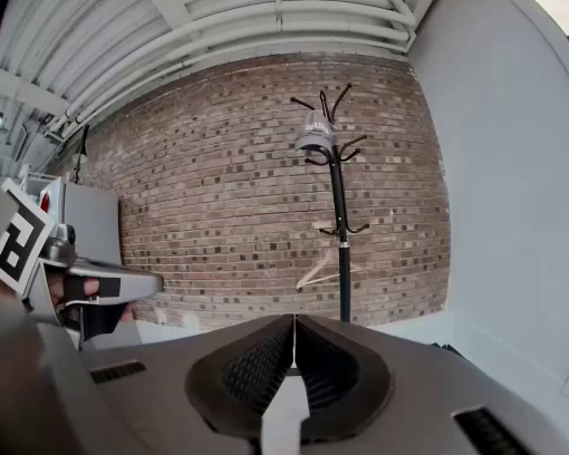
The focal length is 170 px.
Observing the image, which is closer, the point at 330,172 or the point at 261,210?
the point at 330,172

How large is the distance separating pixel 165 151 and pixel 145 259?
2.922ft

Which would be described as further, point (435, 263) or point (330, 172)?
point (435, 263)

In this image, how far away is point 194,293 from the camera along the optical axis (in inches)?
45.17

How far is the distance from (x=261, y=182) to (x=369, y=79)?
1236 millimetres

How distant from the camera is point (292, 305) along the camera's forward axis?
1092 millimetres

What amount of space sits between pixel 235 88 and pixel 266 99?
29.2 centimetres

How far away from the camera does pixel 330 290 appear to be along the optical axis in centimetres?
107.0

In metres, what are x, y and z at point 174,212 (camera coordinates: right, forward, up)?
(-0.818, 1.146, 0.111)

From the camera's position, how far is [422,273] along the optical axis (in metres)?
1.013

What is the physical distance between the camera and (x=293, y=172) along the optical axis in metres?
1.072

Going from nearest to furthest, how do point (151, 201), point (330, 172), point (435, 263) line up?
point (330, 172) < point (435, 263) < point (151, 201)

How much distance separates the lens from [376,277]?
1043 millimetres

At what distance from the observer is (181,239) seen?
114.4cm

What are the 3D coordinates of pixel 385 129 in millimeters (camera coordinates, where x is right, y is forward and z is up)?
(733, 1016, 726)

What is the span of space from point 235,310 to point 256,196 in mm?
812

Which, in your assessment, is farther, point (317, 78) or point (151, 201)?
point (151, 201)

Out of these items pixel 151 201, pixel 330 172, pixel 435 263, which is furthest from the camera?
pixel 151 201

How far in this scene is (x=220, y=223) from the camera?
1.116 m

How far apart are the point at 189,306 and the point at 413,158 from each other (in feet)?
6.684

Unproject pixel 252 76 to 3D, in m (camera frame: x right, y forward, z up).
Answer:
(-0.276, 1.086, 1.212)

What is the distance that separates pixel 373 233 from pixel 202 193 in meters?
1.207

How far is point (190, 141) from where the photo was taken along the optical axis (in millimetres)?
1131
